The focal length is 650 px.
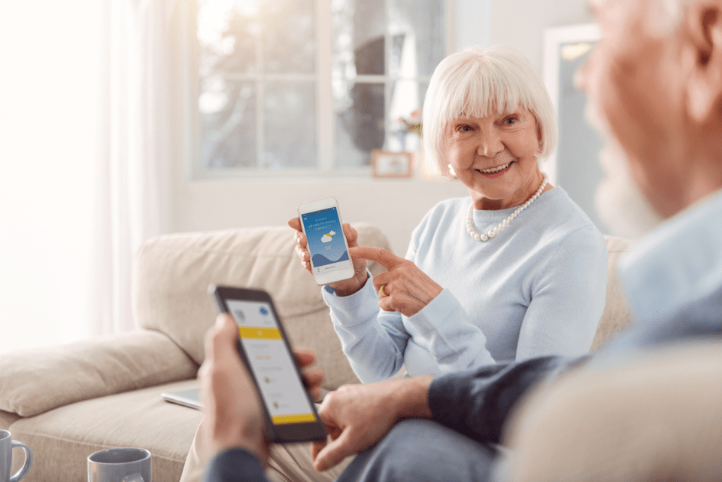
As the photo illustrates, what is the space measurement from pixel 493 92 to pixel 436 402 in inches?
29.3

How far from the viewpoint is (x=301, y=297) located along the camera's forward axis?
2.06 m

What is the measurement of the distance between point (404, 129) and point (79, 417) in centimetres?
235

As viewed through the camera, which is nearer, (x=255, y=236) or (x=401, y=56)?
(x=255, y=236)

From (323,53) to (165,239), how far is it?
5.37 feet

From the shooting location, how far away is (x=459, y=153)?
52.7 inches

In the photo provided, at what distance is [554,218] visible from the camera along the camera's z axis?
4.17 feet

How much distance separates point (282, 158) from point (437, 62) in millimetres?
1044

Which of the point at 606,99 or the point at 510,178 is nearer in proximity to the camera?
the point at 606,99

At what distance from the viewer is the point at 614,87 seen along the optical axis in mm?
536

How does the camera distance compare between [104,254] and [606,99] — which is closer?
[606,99]

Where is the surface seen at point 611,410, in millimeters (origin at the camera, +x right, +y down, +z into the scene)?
(145, 98, 377)

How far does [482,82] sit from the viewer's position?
1271 millimetres

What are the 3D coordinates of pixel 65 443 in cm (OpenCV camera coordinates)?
(-76, 52, 168)

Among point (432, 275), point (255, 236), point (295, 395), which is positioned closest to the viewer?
point (295, 395)

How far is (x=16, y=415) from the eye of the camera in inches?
70.4

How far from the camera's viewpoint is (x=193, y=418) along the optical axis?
169cm

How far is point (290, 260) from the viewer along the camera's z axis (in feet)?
7.01

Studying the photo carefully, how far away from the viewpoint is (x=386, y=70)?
12.0ft

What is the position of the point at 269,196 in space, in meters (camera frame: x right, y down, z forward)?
(-0.46, -0.23, 3.32)

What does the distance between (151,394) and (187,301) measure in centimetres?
35

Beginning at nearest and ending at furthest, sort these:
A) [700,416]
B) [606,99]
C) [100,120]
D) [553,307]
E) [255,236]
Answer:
[700,416], [606,99], [553,307], [255,236], [100,120]

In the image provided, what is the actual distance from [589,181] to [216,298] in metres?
2.94
